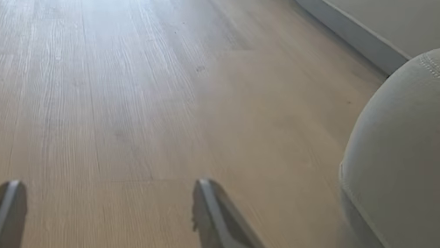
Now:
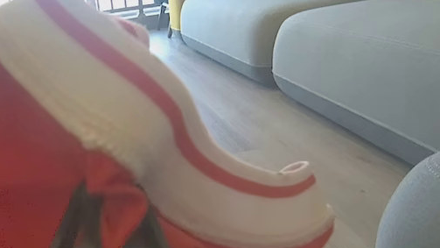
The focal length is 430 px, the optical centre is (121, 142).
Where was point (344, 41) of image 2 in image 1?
out of view
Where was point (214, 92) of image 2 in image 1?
out of view
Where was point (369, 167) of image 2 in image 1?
[361, 82]
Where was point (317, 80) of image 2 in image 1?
out of view
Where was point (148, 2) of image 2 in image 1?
out of view
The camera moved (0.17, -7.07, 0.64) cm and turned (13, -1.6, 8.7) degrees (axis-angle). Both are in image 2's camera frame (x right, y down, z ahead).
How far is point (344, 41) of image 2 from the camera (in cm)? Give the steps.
In image 1: out of view, so can't triangulate
Depth by eye: about 125.3 cm
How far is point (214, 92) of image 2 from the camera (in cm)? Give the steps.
In image 1: out of view, so can't triangulate
Depth by eye: about 191.1 cm
